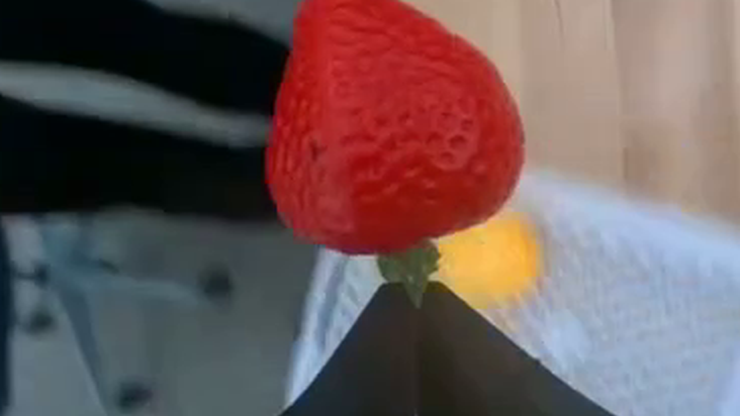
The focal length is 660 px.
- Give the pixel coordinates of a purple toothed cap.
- I can't answer that: there isn't a purple toothed cap in the photo.
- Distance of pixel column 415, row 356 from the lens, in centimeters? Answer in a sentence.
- Pixel column 415, row 356 appears at a camera distance of 7.8 cm.
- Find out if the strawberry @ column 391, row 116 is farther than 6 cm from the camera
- Yes.
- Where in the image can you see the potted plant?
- I don't see any potted plant in this image.
